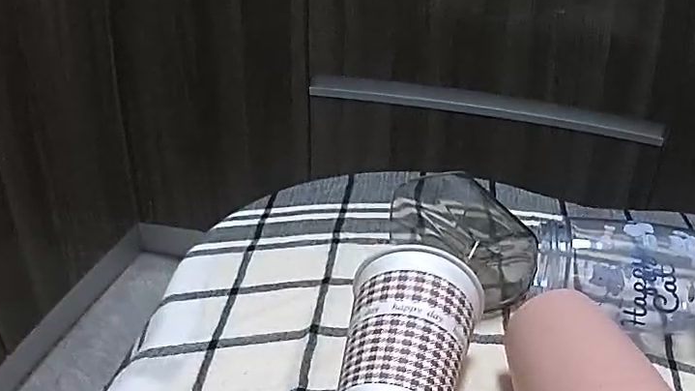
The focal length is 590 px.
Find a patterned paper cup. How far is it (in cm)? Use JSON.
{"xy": [418, 297], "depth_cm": 28.3}
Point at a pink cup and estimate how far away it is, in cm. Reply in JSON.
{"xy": [568, 354], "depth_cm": 25.5}
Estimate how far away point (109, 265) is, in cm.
112.6
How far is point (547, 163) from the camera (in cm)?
92.0
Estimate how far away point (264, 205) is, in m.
0.483
